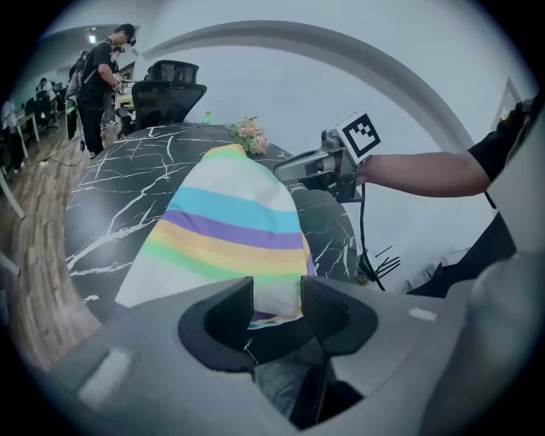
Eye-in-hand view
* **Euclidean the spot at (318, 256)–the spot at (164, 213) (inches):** 10.7
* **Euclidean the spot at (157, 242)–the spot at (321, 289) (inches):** 7.2
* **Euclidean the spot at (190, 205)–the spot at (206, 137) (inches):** 15.2
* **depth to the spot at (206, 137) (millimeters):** 396
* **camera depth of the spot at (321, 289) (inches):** 2.9
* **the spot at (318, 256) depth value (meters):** 0.240
